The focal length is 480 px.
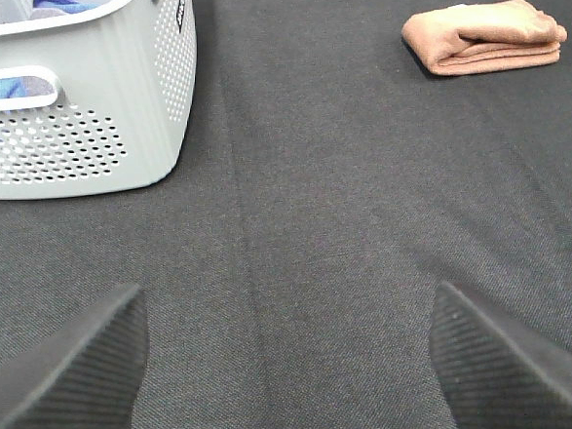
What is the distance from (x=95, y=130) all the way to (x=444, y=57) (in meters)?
0.386

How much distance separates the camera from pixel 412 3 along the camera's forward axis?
2.179 ft

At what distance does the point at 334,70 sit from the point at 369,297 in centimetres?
30.4

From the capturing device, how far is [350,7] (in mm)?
664

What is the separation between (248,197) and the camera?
0.461m

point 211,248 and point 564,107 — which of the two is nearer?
point 211,248

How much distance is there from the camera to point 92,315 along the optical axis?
0.099 m

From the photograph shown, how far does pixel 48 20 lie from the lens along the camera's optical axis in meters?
0.321

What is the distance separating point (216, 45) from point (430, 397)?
482 mm

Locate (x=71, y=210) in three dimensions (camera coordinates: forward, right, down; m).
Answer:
(0.460, -0.203, -0.004)

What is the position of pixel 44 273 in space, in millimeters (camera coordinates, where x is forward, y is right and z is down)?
(418, -206, 50)

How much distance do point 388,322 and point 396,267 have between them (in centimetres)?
5.0

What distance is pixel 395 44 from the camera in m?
0.605

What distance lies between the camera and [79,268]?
0.420 metres

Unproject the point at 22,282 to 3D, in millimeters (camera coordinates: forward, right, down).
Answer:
(414, -222, 57)

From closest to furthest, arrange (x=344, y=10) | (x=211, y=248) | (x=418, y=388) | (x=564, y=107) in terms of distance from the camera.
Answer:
(x=418, y=388) → (x=211, y=248) → (x=564, y=107) → (x=344, y=10)

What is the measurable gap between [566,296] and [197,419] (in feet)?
0.972

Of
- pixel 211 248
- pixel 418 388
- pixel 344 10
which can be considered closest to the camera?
pixel 418 388

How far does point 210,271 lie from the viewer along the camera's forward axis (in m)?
0.413

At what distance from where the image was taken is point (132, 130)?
411mm

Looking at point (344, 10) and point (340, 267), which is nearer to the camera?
point (340, 267)
